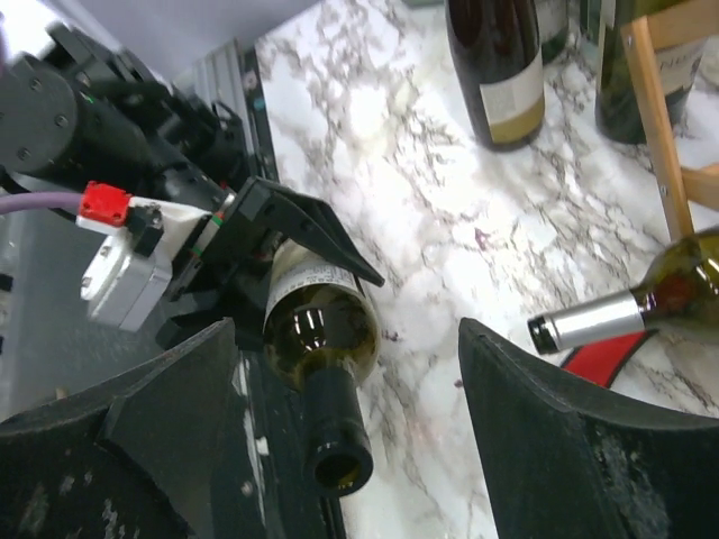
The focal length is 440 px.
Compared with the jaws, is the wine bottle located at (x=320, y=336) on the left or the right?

left

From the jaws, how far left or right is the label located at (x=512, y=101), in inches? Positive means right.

+5.7

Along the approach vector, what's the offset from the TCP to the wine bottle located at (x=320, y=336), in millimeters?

52

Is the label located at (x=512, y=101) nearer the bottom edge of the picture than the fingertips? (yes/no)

no

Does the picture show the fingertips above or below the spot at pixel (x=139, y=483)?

above

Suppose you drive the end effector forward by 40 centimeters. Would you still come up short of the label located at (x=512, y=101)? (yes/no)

no

